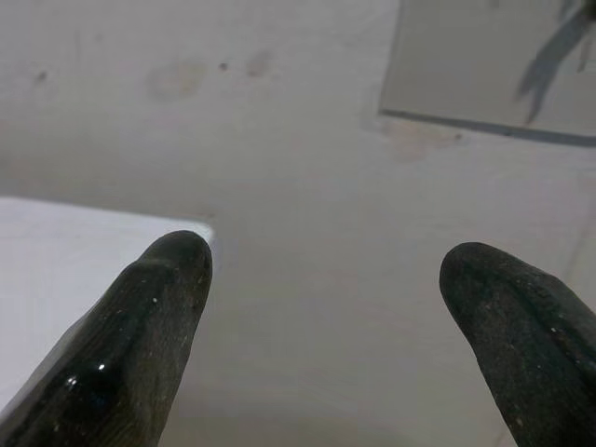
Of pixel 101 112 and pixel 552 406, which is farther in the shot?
pixel 101 112

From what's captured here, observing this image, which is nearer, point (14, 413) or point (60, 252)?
point (14, 413)

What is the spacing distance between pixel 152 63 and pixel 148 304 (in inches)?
17.16

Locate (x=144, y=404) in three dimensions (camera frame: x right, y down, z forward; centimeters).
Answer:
(-2.7, 3.1, 6.4)

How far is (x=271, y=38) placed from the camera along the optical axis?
40.5 cm

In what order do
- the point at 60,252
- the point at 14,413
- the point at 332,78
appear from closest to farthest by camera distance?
1. the point at 14,413
2. the point at 60,252
3. the point at 332,78

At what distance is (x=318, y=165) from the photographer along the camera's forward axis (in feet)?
1.48

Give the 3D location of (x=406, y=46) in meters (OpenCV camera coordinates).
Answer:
(0.109, -0.181, 0.385)

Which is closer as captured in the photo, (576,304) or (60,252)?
(576,304)

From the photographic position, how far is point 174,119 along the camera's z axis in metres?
0.45

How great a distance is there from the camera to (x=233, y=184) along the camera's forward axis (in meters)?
0.48

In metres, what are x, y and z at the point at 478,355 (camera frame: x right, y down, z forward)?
(0.041, 0.030, 0.086)

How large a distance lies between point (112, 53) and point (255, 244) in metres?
0.28

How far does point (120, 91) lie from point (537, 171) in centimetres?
48.7

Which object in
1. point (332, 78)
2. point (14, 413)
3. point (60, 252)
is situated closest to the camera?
point (14, 413)

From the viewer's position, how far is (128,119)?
18.22 inches

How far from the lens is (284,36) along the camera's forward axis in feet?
1.32

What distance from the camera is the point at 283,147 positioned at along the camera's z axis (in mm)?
450

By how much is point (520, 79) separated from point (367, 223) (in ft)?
0.73

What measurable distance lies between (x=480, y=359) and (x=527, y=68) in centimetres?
38.8

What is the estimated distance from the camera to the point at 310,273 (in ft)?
1.68

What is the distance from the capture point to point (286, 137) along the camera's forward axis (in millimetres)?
445

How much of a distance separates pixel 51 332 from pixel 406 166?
14.46 inches
